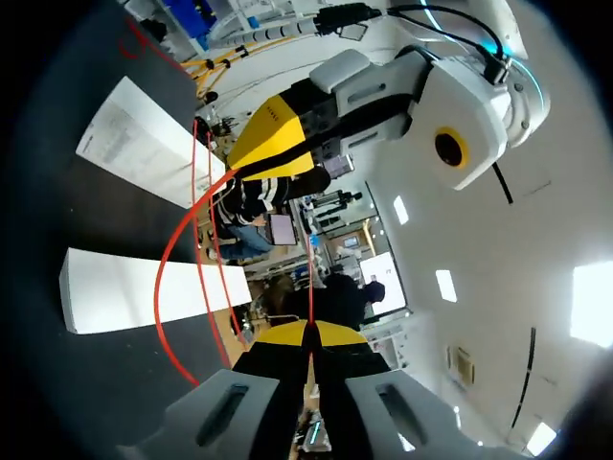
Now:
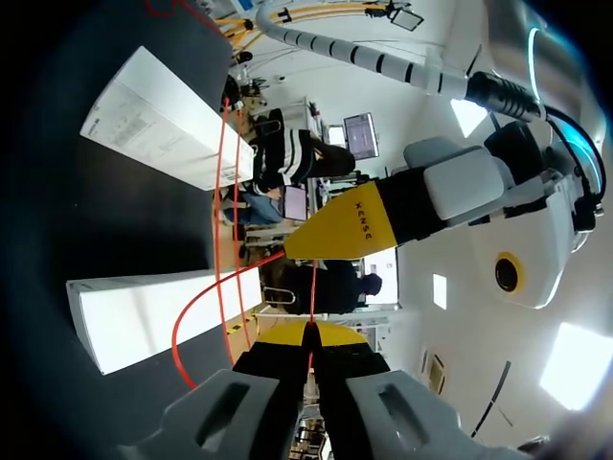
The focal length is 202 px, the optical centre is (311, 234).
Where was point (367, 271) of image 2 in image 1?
[367, 281]
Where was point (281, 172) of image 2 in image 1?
[261, 198]
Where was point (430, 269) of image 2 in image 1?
[431, 267]
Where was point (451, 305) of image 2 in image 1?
[461, 295]
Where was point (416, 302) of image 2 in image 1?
[425, 303]
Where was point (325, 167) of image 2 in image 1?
[301, 186]
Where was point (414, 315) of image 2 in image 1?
[427, 317]
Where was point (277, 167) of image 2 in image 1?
[256, 194]
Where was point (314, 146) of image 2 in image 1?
hidden
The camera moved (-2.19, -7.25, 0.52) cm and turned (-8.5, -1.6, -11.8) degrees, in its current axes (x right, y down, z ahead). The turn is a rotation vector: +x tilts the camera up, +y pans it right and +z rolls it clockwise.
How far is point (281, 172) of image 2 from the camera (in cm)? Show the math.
In image 1: (261, 198)
Lens distortion: small
Without the rotation = (261, 198) rotated by (8.5, 1.6, 11.8) degrees = (277, 157)
Shift in y = 157 - 172 = -15 px
Pixels from centre = 157 - 234 = -77 px
Depth = (focal length · move down - pixels from centre · move ahead) / shift = (202 · (-7.25) - (-77) · 0.52) / (-15) = (-1464.5 - (-40.04)) / (-15) = -1424.46 / (-15) = 95.0 cm
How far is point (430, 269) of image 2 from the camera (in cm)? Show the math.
In image 1: (431, 267)
Lens distortion: too large to triangulate
Estimated depth ≈ 349.7 cm
